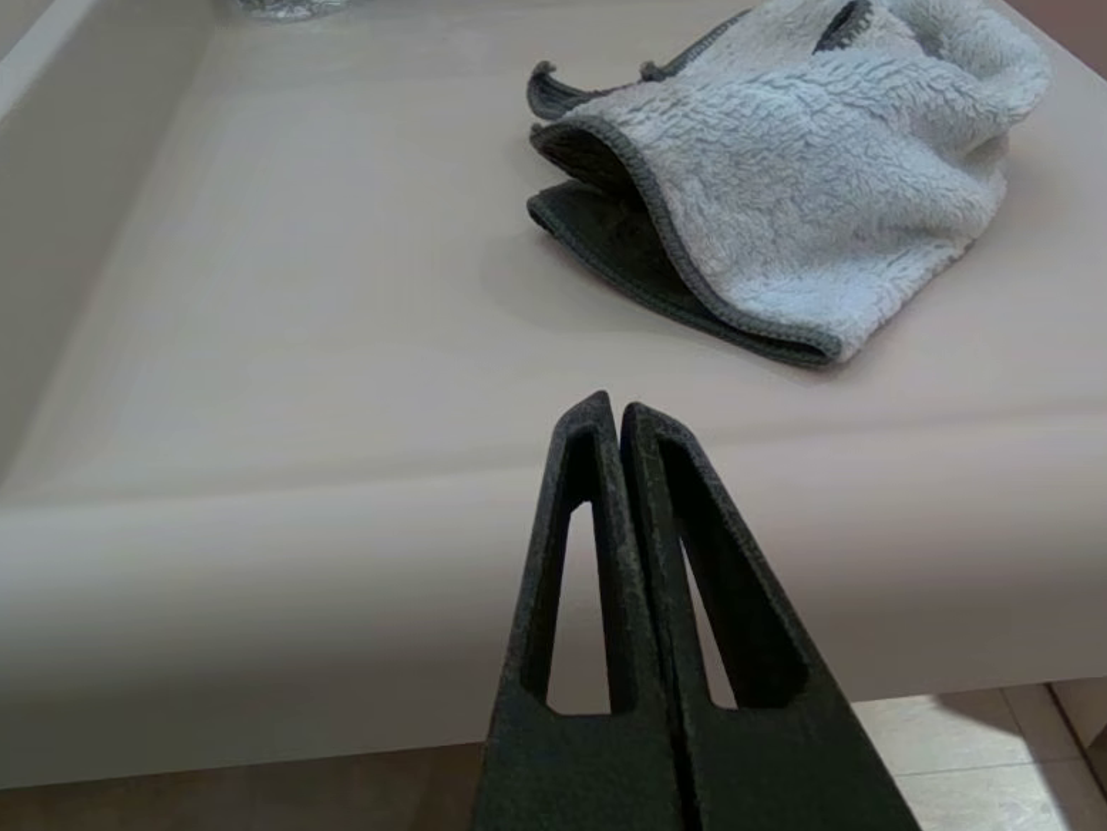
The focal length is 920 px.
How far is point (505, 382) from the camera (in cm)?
24.8
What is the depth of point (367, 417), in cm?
23.9
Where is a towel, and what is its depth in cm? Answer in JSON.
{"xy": [813, 164], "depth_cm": 24.3}
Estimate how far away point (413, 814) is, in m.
0.96
